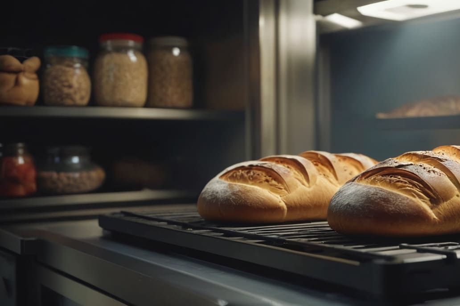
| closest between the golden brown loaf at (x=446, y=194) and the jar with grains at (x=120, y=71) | The golden brown loaf. |
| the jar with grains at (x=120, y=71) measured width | 0.1 m. |
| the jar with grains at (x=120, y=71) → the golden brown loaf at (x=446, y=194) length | 0.9 m. |
